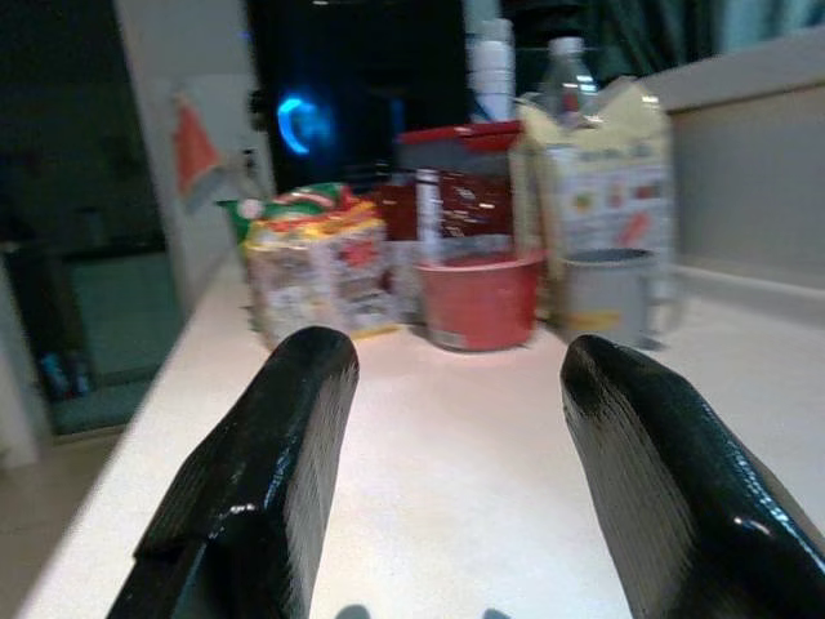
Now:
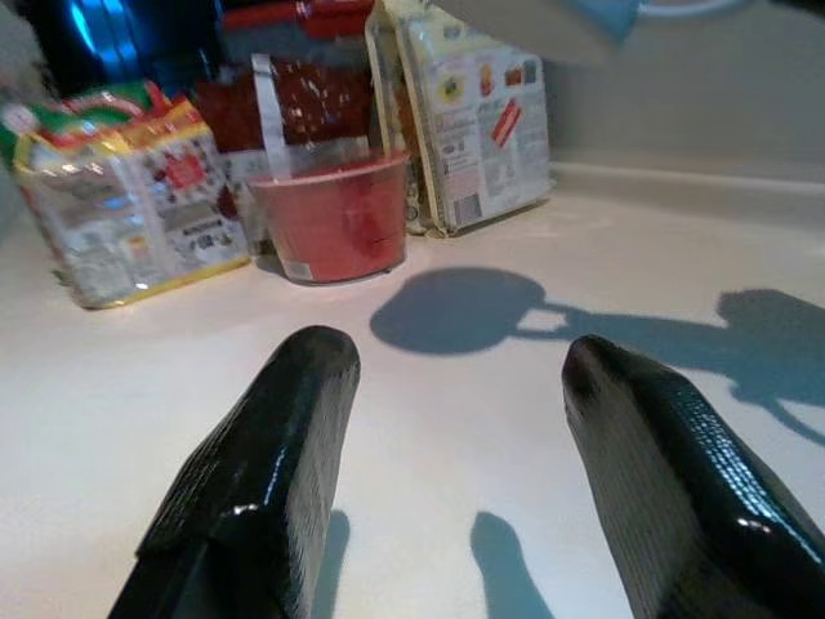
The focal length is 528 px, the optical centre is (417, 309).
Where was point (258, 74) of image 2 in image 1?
[420, 182]
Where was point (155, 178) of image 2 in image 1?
[336, 258]
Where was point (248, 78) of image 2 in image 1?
[413, 185]
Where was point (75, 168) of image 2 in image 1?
[283, 246]
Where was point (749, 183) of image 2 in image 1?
out of view
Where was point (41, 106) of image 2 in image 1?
[265, 199]
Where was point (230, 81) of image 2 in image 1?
[399, 186]
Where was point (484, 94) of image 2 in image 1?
[613, 207]
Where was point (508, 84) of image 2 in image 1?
[638, 198]
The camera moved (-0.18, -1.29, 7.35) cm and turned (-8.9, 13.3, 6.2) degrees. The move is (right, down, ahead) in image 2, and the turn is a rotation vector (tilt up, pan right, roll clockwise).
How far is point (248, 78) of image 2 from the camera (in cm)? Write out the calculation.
Match in image 1: (413, 185)
Lens distortion: small
Corrected for the turn = (413, 185) rotated by (8.9, -13.3, -6.2) degrees = (265, 97)
Parallax in y = 97 − 78 = 19 px
Pixels from centre = 97 − 309 = -212 px
Depth = (focal length × move down − pixels from centre × move ahead) ÷ parallax = (528 × (-1.29) − (-212) × 7.35) ÷ 19 = (-681.12 − (-1558.2)) ÷ 19 = 877.08 ÷ 19 = 46.2 cm
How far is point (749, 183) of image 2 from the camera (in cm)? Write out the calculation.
Match in image 1: out of view, so can't triangulate
Estimated depth ≈ 38.7 cm
